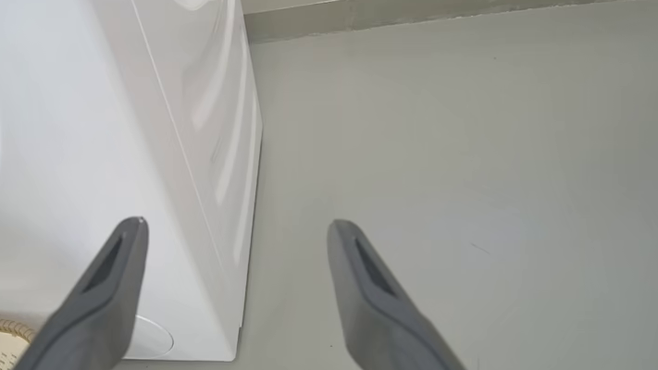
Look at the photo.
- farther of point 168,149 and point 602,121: point 602,121
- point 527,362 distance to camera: 0.48 meters
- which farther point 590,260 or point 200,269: point 590,260
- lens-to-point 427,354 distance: 0.08 meters
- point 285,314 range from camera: 0.52 meters
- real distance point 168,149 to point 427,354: 0.26 meters
